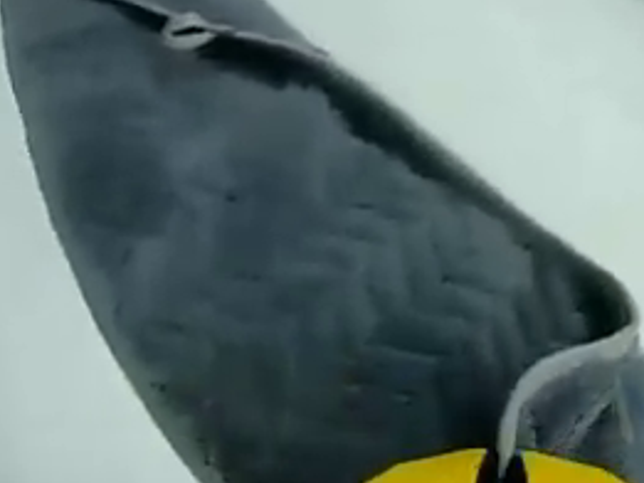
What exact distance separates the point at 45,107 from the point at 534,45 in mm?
381

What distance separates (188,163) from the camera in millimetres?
207

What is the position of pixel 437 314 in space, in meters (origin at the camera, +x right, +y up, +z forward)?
(0.042, -0.027, 0.186)

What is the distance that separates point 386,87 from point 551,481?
0.25m

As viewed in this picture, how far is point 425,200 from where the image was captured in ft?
0.74

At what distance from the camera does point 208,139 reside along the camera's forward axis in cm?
21.9

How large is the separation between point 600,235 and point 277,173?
0.17m

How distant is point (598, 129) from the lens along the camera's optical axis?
33.5cm

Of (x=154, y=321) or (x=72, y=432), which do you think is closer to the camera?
(x=72, y=432)

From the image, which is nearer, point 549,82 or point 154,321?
point 154,321

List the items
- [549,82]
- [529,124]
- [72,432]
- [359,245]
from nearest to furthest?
[72,432]
[359,245]
[529,124]
[549,82]

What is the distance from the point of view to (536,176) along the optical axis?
275mm

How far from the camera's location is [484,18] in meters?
0.41

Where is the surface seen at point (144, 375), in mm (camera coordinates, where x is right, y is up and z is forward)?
(-57, -41, 153)

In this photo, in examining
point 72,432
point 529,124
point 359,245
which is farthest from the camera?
point 529,124

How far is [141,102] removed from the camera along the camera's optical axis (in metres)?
0.22

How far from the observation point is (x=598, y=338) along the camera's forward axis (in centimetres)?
18.8

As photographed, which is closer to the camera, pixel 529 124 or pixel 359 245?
pixel 359 245

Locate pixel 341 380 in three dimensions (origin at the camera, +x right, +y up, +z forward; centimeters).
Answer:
(0.5, -4.3, 16.1)

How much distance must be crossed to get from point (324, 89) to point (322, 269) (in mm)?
110

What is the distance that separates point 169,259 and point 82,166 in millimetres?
60

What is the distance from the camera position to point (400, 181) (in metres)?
0.23

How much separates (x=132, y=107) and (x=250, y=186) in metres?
0.07
